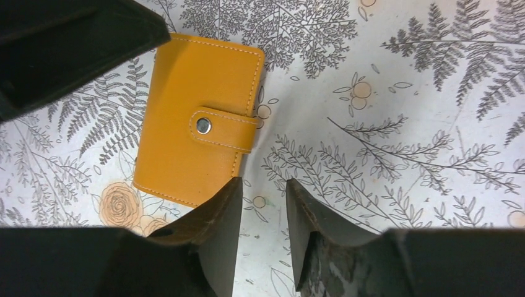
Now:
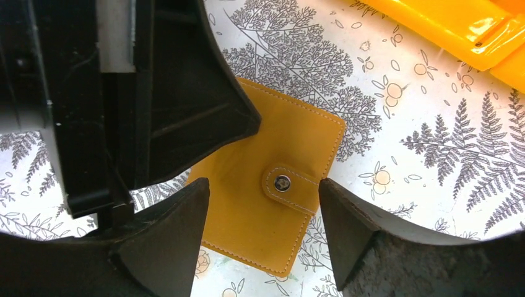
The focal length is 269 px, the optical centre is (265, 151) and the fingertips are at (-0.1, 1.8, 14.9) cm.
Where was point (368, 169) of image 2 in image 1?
[343, 83]
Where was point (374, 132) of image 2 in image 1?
[348, 40]
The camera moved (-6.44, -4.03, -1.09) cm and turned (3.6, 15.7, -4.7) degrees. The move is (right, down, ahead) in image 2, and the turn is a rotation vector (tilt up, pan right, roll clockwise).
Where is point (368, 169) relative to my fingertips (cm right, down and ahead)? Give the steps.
In image 1: (343, 83)
Lens distortion: small
With the camera's turn undone = (343, 83) rotated by (-3.6, -15.7, 4.7) degrees = (271, 107)
Shift in x = 271 − 368 = -97 px
Pixels from centre = 271 − 265 = 6 px
Depth = (focal length × move right − pixels from centre × move ahead) / shift = (269 × (-6.44) − 6 × (-1.09)) / (-97) = (-1732.36 − (-6.54)) / (-97) = -1725.82 / (-97) = 17.8 cm
Right of the camera = (x − centre x) × depth / focal length = (368 − 265) × 17.8 / 269 = 6.8 cm
Down from the camera = (y − centre y) × depth / focal length = (169 − 151) × 17.8 / 269 = 1.2 cm
From the fingertips = (right, down, depth) − fingertips = (6.8, 1.2, 17.8) − (-0.1, 1.8, 14.9) = (6.9, -0.6, 2.9) cm
Between the fingers? no
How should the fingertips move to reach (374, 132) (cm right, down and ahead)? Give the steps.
In image 1: (348, 40)
Lens distortion: small
With the camera's turn undone = (348, 40) rotated by (-3.6, -15.7, 4.7) degrees = (278, 68)
Shift in x = 278 − 374 = -96 px
Pixels from centre = 278 − 265 = 13 px
Depth = (focal length × move right − pixels from centre × move ahead) / shift = (269 × (-6.44) − 13 × (-1.09)) / (-96) = (-1732.36 − (-14.17)) / (-96) = -1718.19 / (-96) = 17.9 cm
Right of the camera = (x − centre x) × depth / focal length = (374 − 265) × 17.9 / 269 = 7.3 cm
Down from the camera = (y − centre y) × depth / focal length = (132 − 151) × 17.9 / 269 = -1.3 cm
From the fingertips = (right, down, depth) − fingertips = (7.3, -1.3, 17.9) − (-0.1, 1.8, 14.9) = (7.4, -3.1, 3.0) cm
Between the fingers? no
